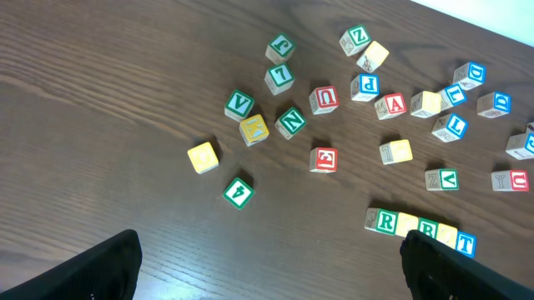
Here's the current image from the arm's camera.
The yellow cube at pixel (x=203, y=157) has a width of 31 millimeters.
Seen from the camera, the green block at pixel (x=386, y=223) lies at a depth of 361 millimeters.
